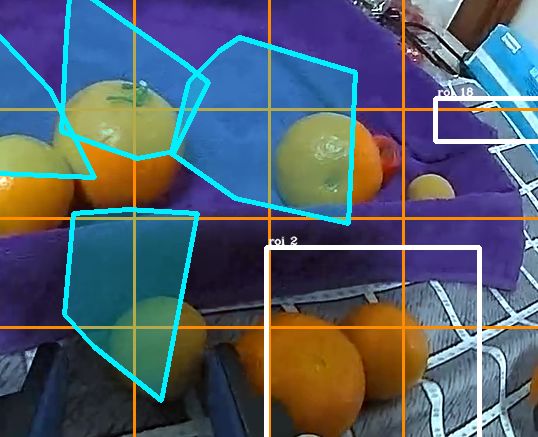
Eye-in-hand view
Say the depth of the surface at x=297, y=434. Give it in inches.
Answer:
3.3
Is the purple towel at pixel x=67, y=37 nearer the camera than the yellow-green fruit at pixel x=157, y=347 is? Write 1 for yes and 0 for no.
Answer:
0
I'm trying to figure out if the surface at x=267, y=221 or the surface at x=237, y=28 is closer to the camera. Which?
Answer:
surface at x=267, y=221
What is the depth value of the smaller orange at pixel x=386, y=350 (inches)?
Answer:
5.7
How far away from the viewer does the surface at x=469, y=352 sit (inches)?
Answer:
7.4
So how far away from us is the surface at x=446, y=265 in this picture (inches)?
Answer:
8.3
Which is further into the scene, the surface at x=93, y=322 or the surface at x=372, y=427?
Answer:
surface at x=372, y=427
